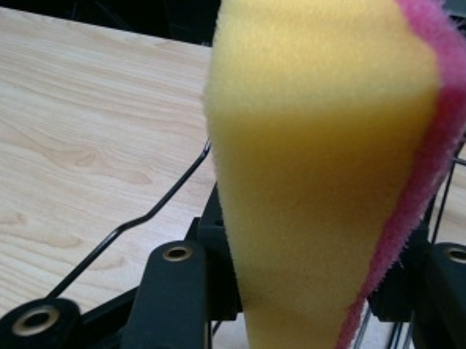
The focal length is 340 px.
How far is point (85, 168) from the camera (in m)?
0.248
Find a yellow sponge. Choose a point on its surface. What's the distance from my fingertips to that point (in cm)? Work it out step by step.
Where the fingertips would meet: pixel (297, 208), depth ≈ 11.2 cm
Yellow sponge: pixel (323, 165), depth ≈ 4.0 cm
Forward = object depth - fingertip depth = 4.0 - 11.2 = -7.2 cm
Right of the fingertips ≈ -0.3 cm
Down from the fingertips ≈ -0.9 cm
Total distance = √(forward² + right² + down²) = √((-7.2)² + (-0.3)² + (-0.9)²) = 7.3 cm
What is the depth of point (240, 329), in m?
0.172
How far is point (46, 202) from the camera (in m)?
0.229
